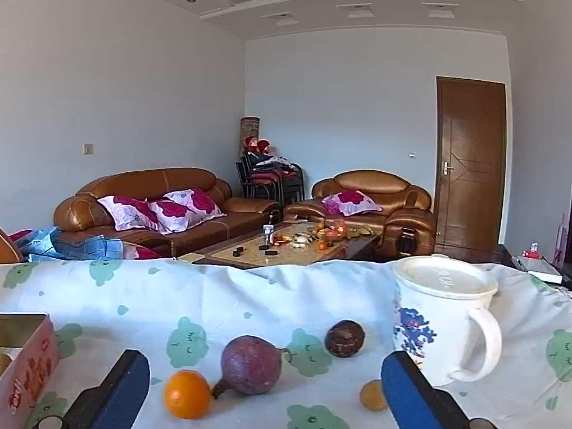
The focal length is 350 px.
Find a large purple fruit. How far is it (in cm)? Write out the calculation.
Location: (252, 365)
Edge pixels: (221, 365), (282, 365)
Size in pixels = 282 - 221 = 61 px
True size ≈ 4.8 cm
Depth = focal length × true size / size in pixels = 350 × 4.8 / 61 = 27.5 cm
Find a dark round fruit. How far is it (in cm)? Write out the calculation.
Location: (345, 338)
Edge pixels: (336, 356), (353, 321)
Size in pixels = √((353 - 336)² + (356 - 321)²) = 39 px
True size ≈ 3.9 cm
Depth = focal length × true size / size in pixels = 350 × 3.9 / 39 = 35.0 cm
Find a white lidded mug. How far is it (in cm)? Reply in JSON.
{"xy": [445, 318], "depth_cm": 24.6}
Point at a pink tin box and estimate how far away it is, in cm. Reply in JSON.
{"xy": [27, 369], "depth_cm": 22.9}
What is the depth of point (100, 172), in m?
2.777
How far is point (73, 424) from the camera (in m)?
0.069
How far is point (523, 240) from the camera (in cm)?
278.3
